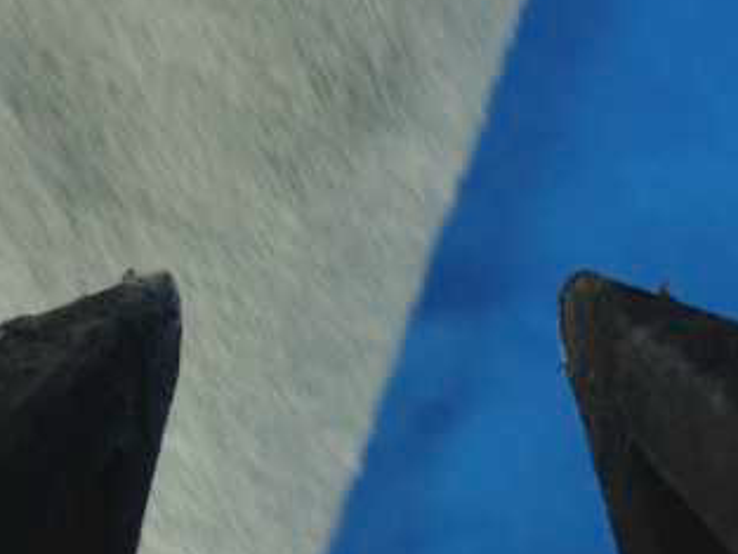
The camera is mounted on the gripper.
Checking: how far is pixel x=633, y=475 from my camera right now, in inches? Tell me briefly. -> The depth is 5.5 inches.
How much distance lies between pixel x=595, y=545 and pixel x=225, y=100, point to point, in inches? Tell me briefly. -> Approximately 4.6 inches.
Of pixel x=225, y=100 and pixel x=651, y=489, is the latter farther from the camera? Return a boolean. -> false
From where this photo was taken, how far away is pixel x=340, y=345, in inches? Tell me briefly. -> Close to 10.3 inches.
